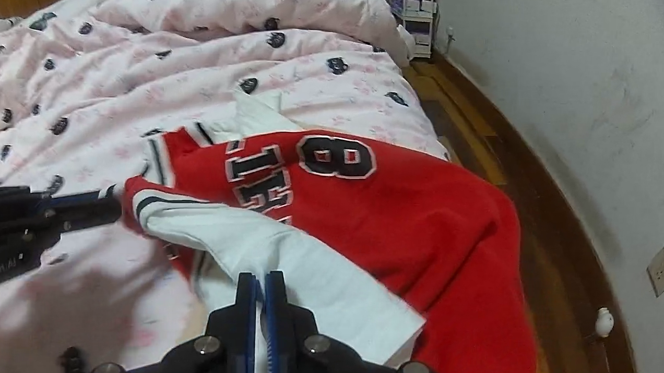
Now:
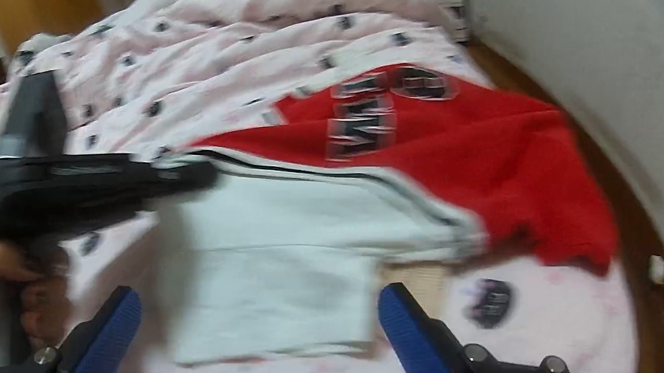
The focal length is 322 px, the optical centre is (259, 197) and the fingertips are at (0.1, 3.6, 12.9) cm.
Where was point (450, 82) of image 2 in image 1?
[367, 153]
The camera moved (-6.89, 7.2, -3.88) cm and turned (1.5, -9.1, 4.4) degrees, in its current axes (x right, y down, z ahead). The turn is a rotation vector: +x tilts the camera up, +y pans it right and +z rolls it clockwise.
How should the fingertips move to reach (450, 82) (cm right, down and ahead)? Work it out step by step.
Match in image 1: (367, 153)
Lens distortion: too large to triangulate
Estimated depth ≈ 22.5 cm
Right of the camera ≈ 16.2 cm
Down from the camera ≈ -9.8 cm
From the fingertips = (right, down, depth) - fingertips = (16.2, -9.8, 22.5) - (0.1, 3.6, 12.9) = (16.1, -13.4, 9.6) cm
Is that point where the fingertips would close? no
